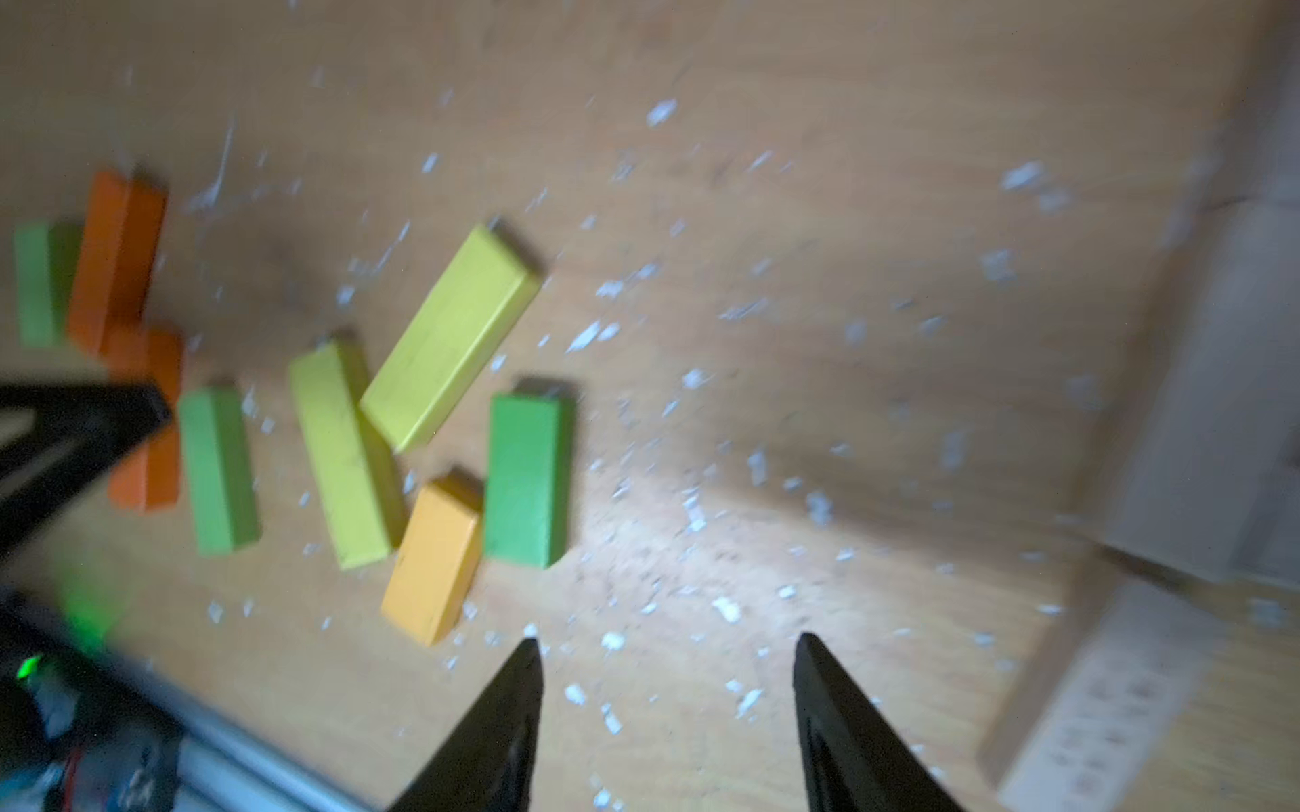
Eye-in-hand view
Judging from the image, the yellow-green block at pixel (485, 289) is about 0.092m long.
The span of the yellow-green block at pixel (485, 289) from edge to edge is 0.033m.
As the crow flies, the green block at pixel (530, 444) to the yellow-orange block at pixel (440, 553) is 0.062m.
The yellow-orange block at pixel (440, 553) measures 0.032m across.
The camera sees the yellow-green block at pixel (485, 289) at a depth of 0.173m.
